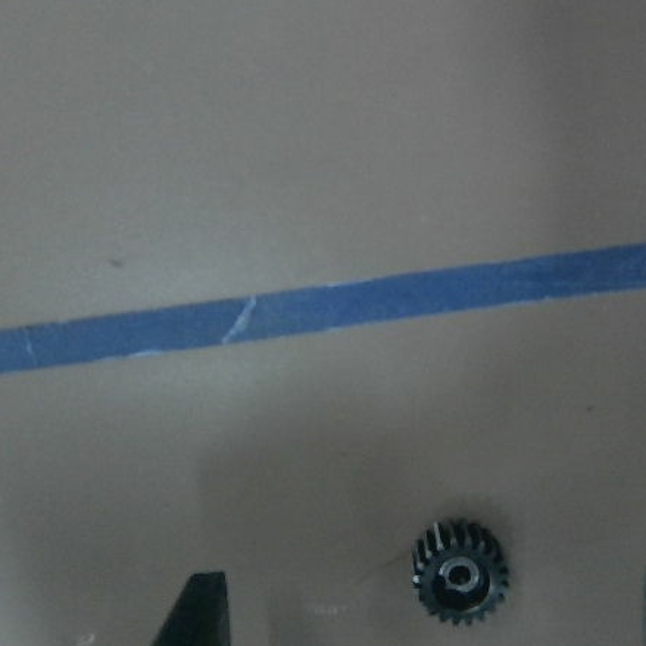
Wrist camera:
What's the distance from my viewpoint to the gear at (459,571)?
Approximately 15.9 centimeters.
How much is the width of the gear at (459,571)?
It measures about 2.2 centimeters.
